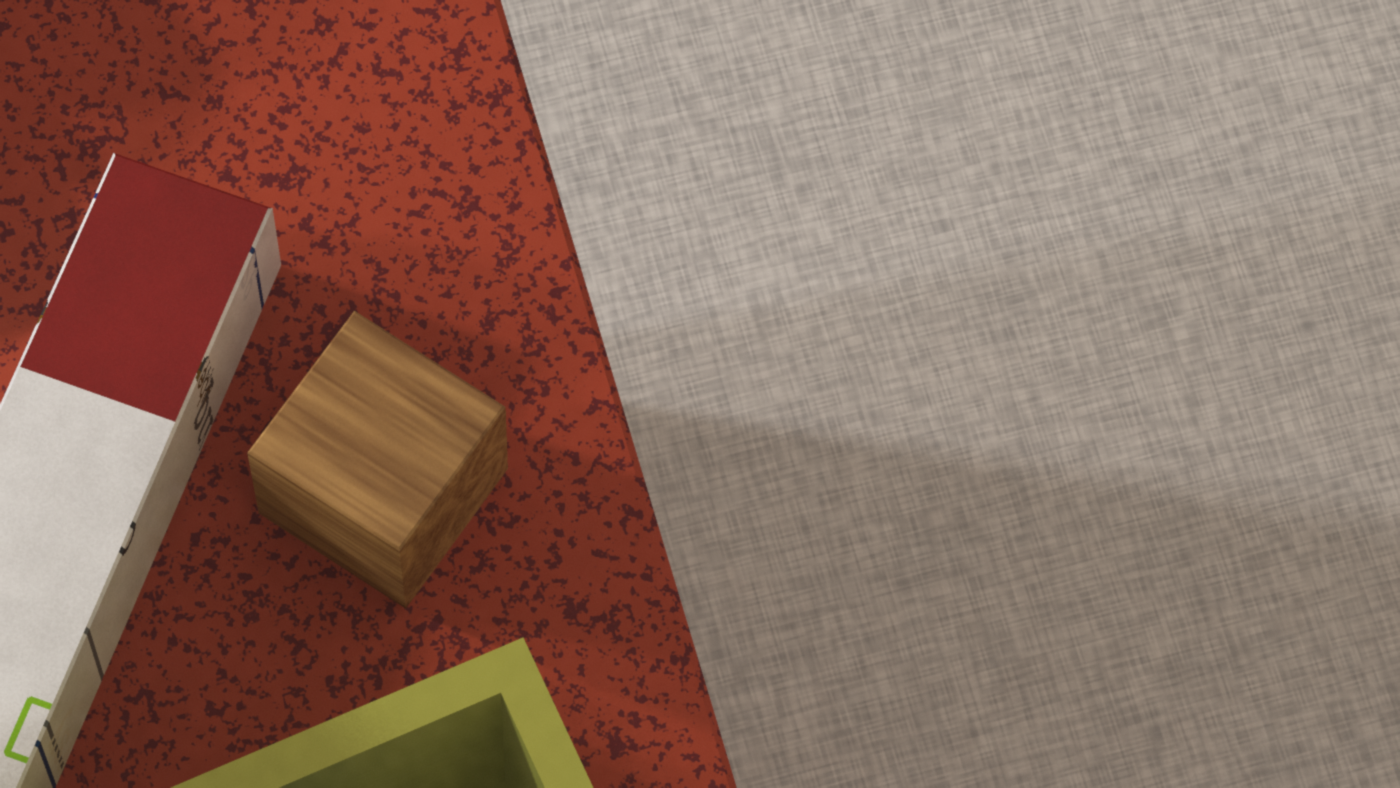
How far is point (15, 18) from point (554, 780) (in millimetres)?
277

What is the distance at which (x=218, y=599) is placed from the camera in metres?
1.151

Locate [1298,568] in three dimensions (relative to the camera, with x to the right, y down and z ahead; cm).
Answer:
(27.1, 7.9, 210.9)

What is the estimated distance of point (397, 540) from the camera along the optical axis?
1.110 m

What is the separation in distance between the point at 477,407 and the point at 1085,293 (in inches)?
41.70

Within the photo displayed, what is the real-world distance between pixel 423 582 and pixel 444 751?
0.074m

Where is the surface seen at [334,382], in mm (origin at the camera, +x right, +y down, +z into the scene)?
(-88, -3, 1124)

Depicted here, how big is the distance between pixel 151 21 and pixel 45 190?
5.4 centimetres

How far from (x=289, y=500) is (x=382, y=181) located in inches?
4.03

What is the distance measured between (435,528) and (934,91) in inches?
42.86

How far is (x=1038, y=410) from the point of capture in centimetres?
213.4

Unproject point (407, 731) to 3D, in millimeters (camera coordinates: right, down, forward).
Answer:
(-67, 77, 1061)

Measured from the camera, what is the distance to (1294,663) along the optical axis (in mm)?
2093

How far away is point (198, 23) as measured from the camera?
1.207 m

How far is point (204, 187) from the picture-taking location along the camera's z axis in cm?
114.9

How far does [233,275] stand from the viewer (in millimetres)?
1140

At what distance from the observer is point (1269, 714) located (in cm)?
208.4

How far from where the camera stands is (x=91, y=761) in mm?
1135
